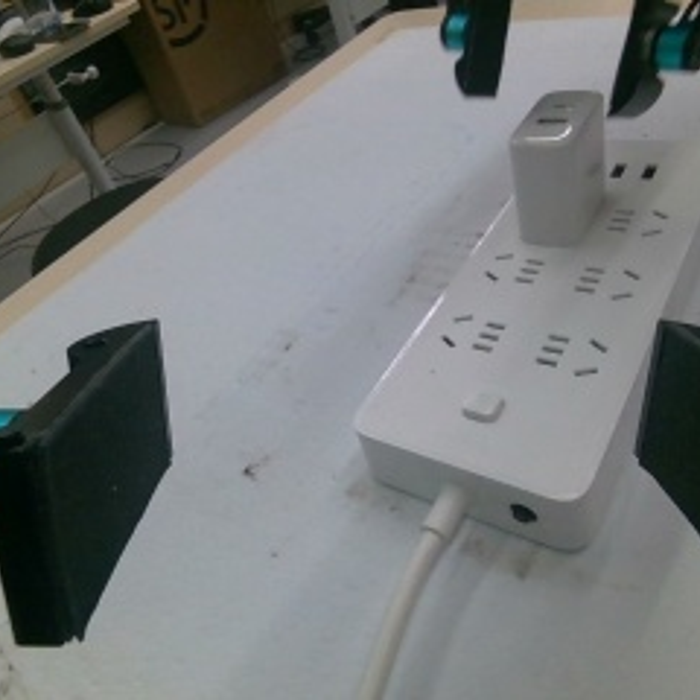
If you convert top-origin pixel y to y-up coordinates using y' = height - y, which has the smaller y', the white charger block at (558, 135) or the white power strip? -> The white power strip
Which half of the photo should I crop off to keep the white power strip, right or left? -> Left
If every pixel's x were replaced by width minus x, which side would the white power strip land on, right or left? -> Left
